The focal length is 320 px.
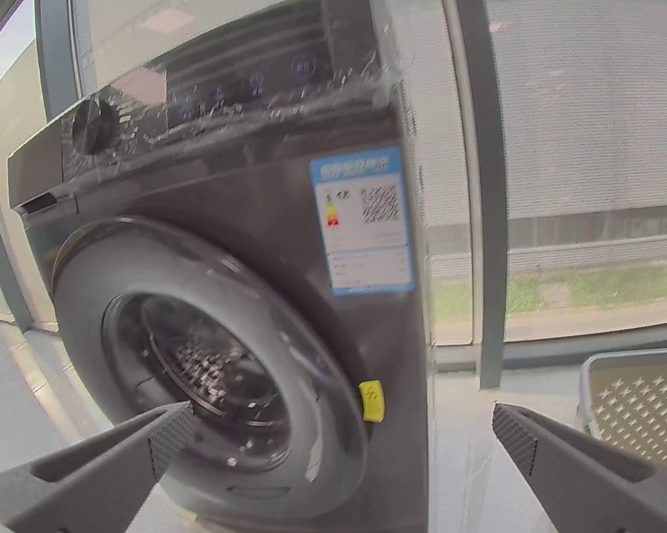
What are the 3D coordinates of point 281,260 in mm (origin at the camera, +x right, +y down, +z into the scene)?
(-43, -5, 264)

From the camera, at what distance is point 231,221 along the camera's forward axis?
0.860 feet

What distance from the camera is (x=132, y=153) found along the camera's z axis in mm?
252

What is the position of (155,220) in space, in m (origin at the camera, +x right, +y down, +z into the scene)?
(-0.172, -0.043, 0.284)

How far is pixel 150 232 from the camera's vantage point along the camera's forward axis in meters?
0.291

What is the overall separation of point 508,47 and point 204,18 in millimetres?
856

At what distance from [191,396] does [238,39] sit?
0.534m

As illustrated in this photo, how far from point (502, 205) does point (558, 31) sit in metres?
0.442

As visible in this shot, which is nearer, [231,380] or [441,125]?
[231,380]

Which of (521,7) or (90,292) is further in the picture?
(521,7)

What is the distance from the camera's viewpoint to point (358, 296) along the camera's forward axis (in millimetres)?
258

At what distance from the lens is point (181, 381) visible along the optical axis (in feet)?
1.678

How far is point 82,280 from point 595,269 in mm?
1124

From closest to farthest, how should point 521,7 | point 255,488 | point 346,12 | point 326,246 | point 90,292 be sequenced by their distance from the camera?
1. point 346,12
2. point 326,246
3. point 90,292
4. point 255,488
5. point 521,7

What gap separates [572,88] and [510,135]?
19.0 cm

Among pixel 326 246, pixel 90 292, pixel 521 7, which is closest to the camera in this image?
pixel 326 246

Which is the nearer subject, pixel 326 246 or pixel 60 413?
pixel 326 246

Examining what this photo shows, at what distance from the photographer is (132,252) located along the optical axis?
309 mm

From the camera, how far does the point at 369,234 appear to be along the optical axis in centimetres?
23.4

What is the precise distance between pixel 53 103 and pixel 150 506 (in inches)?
55.97

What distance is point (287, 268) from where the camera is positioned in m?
0.266

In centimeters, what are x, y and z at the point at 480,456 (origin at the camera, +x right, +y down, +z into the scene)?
(34.2, 45.1, 65.4)

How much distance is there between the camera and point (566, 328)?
0.821 meters
